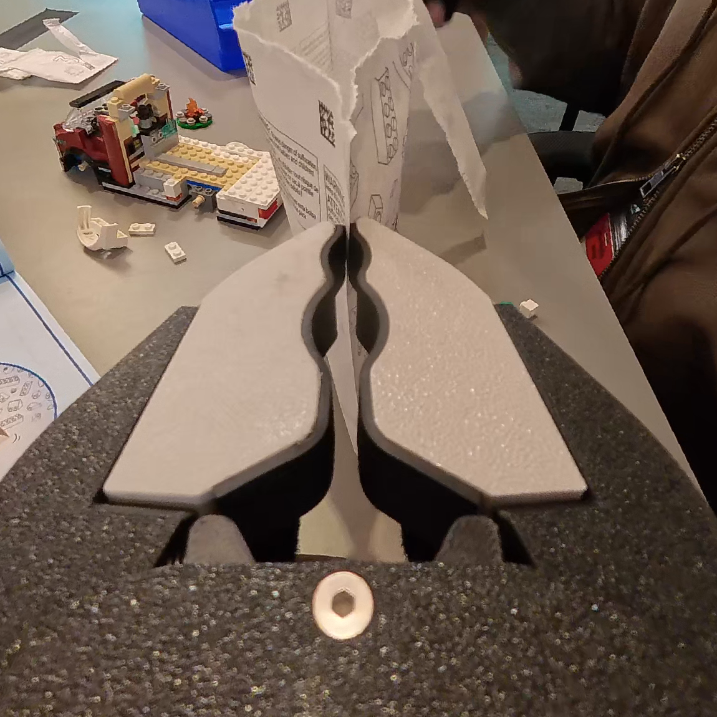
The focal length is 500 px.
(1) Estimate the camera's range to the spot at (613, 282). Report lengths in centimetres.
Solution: 35.5 centimetres or so.
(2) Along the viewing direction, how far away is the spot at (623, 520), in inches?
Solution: That's 2.6 inches.
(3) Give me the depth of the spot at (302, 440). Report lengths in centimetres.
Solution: Looks like 7.4 centimetres.
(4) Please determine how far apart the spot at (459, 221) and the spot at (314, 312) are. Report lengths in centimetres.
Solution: About 29.0 centimetres, straight-line.
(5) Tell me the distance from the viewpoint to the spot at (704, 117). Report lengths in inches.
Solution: The camera is 11.5 inches from the spot at (704, 117).
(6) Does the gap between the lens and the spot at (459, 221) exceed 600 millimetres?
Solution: No
